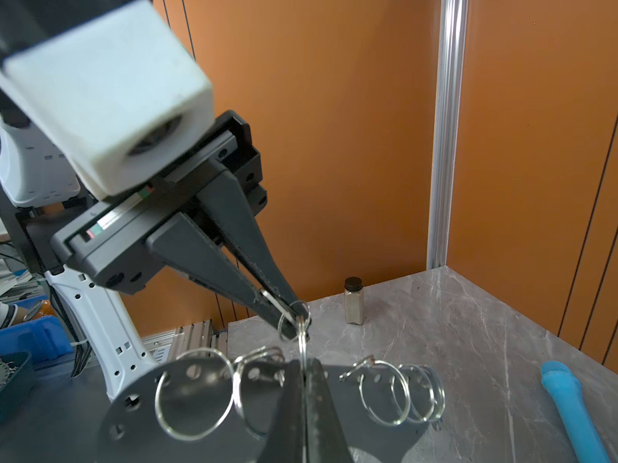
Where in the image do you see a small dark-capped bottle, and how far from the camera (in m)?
[353,300], 0.641 m

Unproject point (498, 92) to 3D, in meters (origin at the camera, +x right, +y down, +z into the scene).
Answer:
(0.433, -0.299, 0.592)

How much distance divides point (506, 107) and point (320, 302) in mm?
635

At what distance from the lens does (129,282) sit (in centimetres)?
12.8

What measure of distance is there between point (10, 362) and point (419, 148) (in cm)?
111.3

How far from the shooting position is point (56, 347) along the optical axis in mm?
644

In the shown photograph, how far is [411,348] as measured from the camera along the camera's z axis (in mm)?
584

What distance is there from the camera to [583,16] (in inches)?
17.17

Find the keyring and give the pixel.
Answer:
[191, 404]

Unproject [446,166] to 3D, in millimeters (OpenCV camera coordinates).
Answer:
(400, -178, 760)

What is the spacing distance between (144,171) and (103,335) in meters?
0.388

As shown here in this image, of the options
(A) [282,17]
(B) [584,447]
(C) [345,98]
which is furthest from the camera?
(C) [345,98]

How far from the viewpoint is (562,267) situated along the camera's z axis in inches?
21.26

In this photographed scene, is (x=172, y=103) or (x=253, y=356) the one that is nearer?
(x=172, y=103)

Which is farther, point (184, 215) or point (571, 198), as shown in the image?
point (571, 198)

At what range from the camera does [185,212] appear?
4.71 inches

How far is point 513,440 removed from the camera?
0.414m

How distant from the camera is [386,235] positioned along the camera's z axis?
31.74 inches

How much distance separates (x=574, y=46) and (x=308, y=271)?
69.8cm
